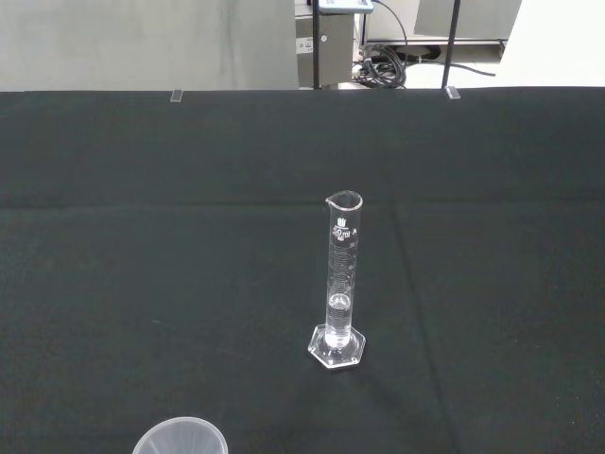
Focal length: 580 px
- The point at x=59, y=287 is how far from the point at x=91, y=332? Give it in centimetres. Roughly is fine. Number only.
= 9
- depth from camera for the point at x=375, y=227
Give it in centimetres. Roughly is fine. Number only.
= 77
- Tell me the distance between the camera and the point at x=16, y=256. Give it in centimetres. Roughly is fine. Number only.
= 72
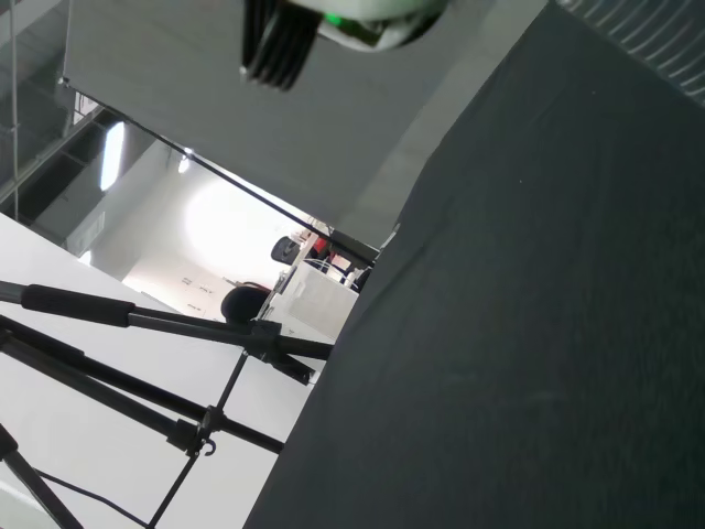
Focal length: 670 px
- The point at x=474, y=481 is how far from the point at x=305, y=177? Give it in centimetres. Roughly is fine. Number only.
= 228
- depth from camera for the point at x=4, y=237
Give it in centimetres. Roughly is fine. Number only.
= 257
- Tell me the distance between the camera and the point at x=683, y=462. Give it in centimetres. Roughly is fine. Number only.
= 15
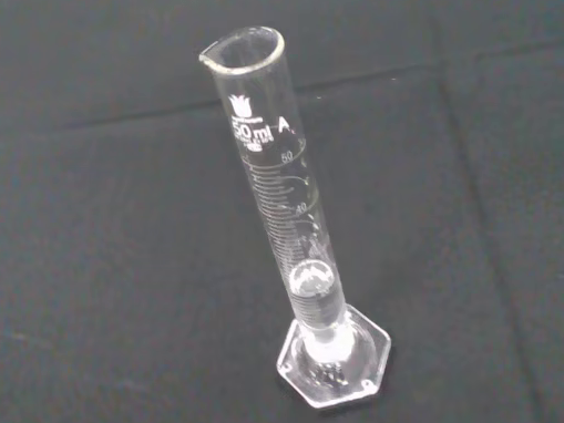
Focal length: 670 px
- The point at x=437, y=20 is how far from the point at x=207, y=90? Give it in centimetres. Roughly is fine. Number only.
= 20
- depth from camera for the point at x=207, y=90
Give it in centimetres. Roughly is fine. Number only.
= 58
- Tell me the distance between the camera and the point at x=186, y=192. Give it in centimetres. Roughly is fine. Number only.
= 49
